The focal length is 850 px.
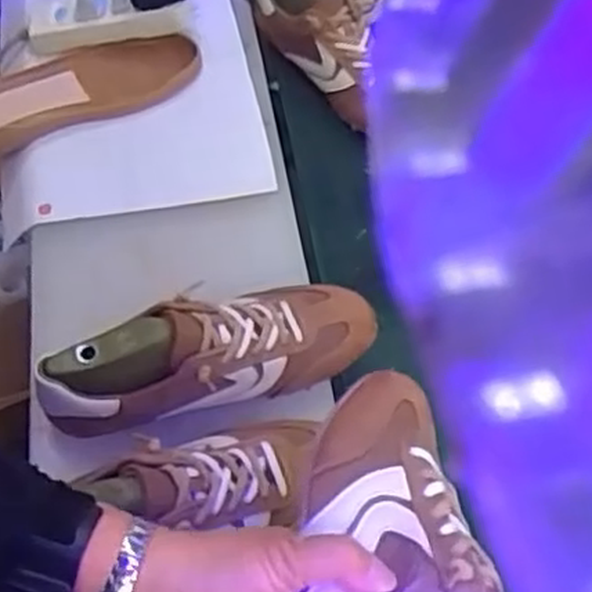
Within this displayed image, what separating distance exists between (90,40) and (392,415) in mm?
582

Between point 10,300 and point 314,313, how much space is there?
787mm

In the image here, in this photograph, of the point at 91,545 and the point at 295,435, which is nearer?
the point at 91,545

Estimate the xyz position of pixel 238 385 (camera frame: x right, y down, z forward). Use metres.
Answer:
(-0.044, 0.068, 0.647)

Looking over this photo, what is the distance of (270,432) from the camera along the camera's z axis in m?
0.63

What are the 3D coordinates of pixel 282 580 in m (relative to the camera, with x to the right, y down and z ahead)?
(-0.007, 0.131, 0.397)

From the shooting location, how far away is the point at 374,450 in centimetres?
45.6

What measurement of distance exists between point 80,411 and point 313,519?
24.8cm

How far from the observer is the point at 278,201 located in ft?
2.57

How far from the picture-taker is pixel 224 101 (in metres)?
0.87

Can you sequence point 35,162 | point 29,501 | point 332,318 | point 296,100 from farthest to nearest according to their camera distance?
1. point 296,100
2. point 35,162
3. point 332,318
4. point 29,501

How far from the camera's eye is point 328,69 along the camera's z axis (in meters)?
0.90

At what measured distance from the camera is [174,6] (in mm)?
844

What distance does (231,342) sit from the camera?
2.057ft

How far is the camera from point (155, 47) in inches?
34.81

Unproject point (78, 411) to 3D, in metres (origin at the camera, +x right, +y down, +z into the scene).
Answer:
(-0.160, 0.085, 0.614)

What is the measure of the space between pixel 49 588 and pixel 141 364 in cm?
22.9

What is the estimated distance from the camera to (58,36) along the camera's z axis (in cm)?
87.0

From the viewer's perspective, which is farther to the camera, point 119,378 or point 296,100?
point 296,100

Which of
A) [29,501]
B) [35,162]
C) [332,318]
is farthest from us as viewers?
[35,162]

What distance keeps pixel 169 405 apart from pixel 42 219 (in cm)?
24.9

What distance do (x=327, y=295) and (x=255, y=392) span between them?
9.9cm

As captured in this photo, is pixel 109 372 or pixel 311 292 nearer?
pixel 109 372
